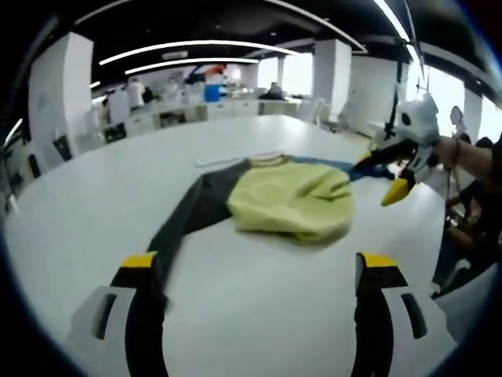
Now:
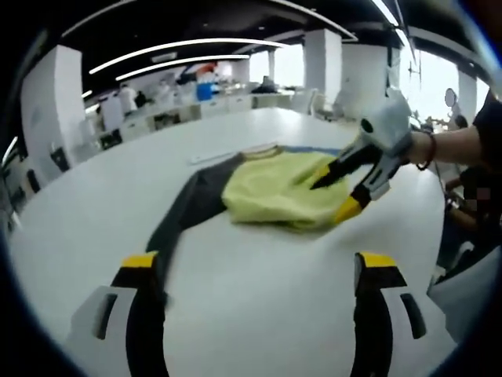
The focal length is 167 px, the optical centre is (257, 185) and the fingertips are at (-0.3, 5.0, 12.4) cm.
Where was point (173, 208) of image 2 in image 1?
[178, 210]
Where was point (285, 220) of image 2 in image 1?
[289, 231]
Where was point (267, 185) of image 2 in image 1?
[273, 194]
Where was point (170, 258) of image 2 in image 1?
[172, 261]
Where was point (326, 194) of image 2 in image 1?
[330, 208]
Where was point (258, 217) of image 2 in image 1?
[263, 226]
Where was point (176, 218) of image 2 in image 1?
[180, 221]
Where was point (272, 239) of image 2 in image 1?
[276, 249]
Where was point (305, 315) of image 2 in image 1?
[305, 323]
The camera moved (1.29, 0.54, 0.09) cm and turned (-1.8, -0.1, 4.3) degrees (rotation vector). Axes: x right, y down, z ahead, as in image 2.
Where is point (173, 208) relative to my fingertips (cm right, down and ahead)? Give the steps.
Match in image 1: (178, 210)
Lens distortion: small
Corrected for the turn = (178, 210) rotated by (1.8, 0.1, -4.3) degrees = (181, 210)
Parallax in x = 181 - 173 = 8 px, too small to triangulate
Estimated depth ≈ 28.0 cm
Right of the camera ≈ -15.5 cm
Down from the camera ≈ 4.4 cm
Offset = (right, down, depth) - fingertips = (-15.5, 4.4, 28.0) - (-0.3, 5.0, 12.4) = (-15.2, -0.6, 15.6) cm
Between the fingers? no
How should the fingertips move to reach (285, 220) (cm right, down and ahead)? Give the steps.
Match in image 1: (289, 231)
Lens distortion: small
Corrected for the turn = (289, 231) rotated by (1.8, 0.1, -4.3) degrees = (292, 223)
Parallax in x = 292 - 285 = 7 px, too small to triangulate
Estimated depth ≈ 24.1 cm
Right of the camera ≈ 4.1 cm
Down from the camera ≈ 5.2 cm
Offset = (right, down, depth) - fingertips = (4.1, 5.2, 24.1) - (-0.3, 5.0, 12.4) = (4.4, 0.2, 11.7) cm
Between the fingers? no
